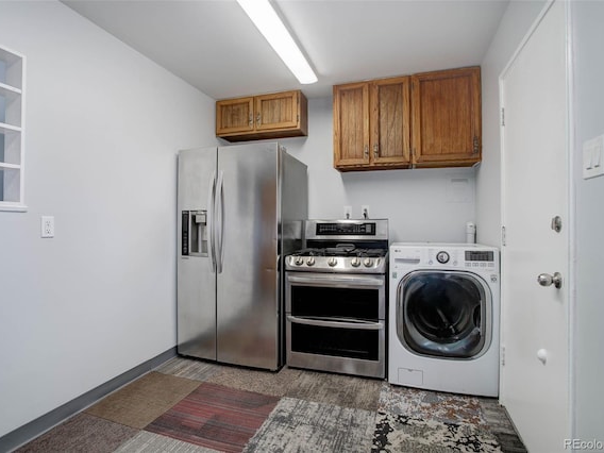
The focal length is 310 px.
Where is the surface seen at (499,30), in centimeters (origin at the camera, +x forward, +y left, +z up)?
(220, -137, 137)

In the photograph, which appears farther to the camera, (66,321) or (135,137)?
(135,137)

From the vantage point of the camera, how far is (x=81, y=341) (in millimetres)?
1992

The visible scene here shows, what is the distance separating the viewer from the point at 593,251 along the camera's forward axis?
108cm

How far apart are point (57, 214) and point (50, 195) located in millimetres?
122

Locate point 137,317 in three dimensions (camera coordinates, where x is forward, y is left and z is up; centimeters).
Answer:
(245, 132, -73)

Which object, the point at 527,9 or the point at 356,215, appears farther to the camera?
the point at 356,215

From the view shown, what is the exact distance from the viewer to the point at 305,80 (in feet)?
9.18

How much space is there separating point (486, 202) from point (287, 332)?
1979 mm

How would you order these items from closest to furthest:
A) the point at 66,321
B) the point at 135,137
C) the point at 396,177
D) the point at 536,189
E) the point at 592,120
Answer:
the point at 592,120 → the point at 536,189 → the point at 66,321 → the point at 135,137 → the point at 396,177

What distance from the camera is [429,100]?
2.83 meters

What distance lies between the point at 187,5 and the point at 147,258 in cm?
187

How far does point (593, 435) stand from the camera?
1.07 m

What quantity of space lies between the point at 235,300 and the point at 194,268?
1.63 ft

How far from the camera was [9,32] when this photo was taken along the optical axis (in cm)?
163

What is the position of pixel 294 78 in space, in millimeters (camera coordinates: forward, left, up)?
(2960, 78, 1417)

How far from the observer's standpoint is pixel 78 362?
6.47 ft

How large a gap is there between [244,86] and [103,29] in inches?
50.3

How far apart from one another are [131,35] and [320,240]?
232cm

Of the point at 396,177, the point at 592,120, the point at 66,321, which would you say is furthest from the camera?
the point at 396,177

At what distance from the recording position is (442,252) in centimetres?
229

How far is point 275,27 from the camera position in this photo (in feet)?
6.58

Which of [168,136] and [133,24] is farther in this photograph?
[168,136]
